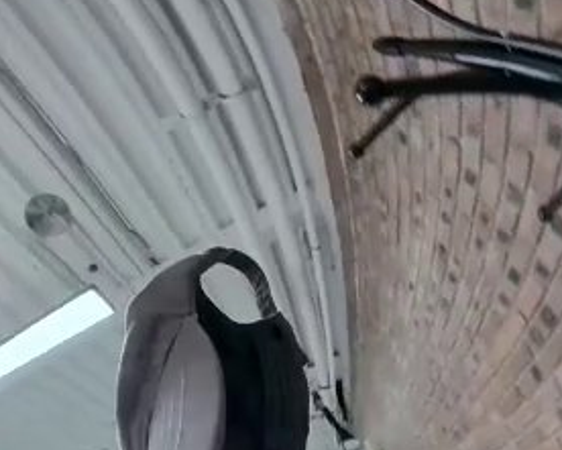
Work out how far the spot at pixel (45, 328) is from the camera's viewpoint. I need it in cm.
It's about 120.4 cm away.
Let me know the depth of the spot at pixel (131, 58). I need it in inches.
Roughly 51.7 in.
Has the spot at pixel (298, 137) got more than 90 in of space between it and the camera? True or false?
false
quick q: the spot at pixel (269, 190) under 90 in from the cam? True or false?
true
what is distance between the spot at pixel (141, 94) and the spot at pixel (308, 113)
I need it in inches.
roughly 29.3 in
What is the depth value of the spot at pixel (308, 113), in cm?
143.3 cm or so.
